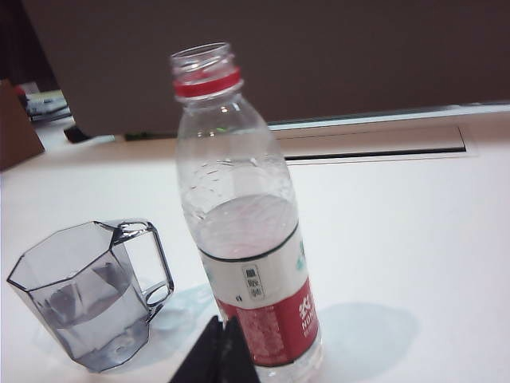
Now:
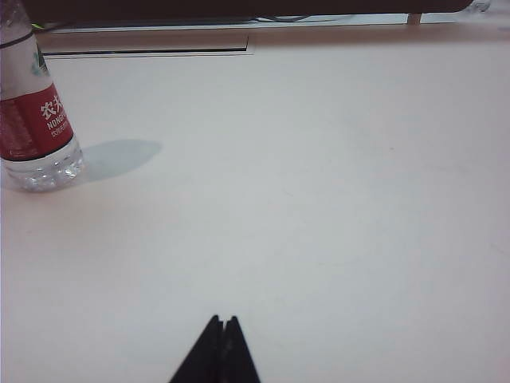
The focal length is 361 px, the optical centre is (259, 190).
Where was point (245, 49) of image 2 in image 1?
[464, 148]
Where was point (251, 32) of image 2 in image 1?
[459, 122]
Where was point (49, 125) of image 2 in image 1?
[304, 324]
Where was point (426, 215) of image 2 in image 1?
out of view
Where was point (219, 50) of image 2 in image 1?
[428, 151]
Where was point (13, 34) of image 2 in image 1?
[285, 229]
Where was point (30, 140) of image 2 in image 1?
[282, 346]
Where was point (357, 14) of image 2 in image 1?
out of view
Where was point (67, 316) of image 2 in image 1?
out of view
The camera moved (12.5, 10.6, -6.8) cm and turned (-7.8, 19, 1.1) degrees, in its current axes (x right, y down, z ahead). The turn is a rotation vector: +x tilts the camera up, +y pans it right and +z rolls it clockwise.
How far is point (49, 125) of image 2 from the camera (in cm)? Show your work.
Match in image 1: (304, 324)
Lens distortion: small
Without the rotation = (304, 324) rotated by (7.8, -19, -1.1) degrees = (185, 272)
Parallax in y = 272 - 125 = 147 px
Pixels from centre = 272 - 190 = 82 px
Depth = (focal length * move down - pixels from centre * move ahead) / parallax = (361 * 10.6 - 82 * (-6.8)) / 147 = (3826.6 - (-557.6)) / 147 = 4384.2 / 147 = 29.8 cm
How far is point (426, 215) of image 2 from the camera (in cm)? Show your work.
Match in image 1: out of view, so can't triangulate
Estimated depth: about 28.8 cm
